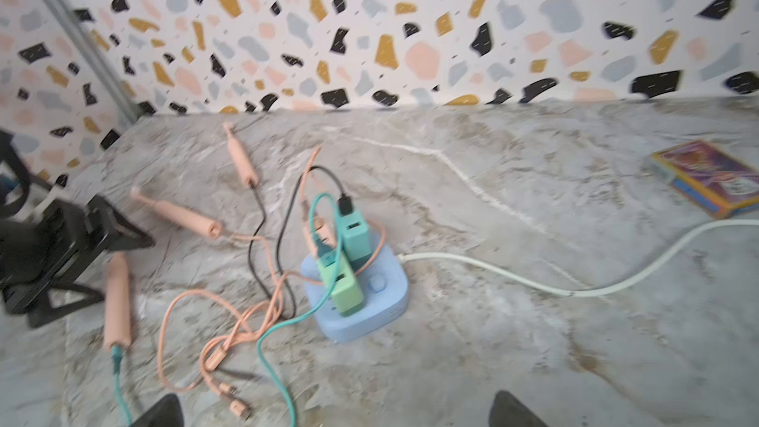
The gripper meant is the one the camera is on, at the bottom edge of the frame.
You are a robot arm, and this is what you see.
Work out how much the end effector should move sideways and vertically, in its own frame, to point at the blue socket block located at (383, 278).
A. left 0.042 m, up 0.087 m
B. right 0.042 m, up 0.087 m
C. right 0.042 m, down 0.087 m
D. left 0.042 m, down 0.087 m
C. right 0.042 m, down 0.087 m
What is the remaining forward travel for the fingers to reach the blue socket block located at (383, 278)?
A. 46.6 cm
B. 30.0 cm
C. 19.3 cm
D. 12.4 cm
C. 19.3 cm
